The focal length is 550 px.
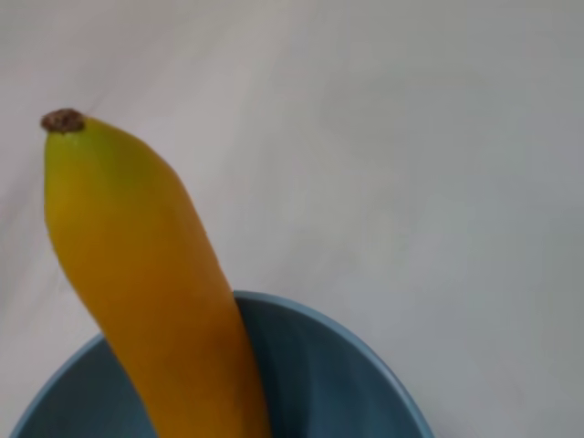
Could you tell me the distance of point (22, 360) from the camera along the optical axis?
1.091 feet

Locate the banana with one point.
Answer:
(146, 274)

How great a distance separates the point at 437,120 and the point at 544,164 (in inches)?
2.53

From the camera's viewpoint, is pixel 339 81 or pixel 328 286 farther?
pixel 339 81

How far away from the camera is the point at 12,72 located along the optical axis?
0.490m

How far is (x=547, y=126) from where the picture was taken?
29.6cm

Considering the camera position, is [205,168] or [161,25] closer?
[205,168]

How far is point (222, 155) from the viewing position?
36.1cm

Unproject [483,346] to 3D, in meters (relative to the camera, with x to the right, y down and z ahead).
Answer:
(0.083, 0.057, 0.250)

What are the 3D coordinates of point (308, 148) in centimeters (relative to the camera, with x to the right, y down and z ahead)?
(0.7, -4.5, 34.0)

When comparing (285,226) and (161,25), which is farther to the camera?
(161,25)

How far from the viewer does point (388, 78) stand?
348mm

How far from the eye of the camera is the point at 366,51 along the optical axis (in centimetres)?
36.7

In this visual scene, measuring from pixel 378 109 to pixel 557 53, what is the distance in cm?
10.5

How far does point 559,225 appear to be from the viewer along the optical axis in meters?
0.266

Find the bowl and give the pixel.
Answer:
(338, 383)

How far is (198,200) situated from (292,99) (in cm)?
9.2

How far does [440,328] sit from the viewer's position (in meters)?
0.260

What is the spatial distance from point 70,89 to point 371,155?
0.268 meters
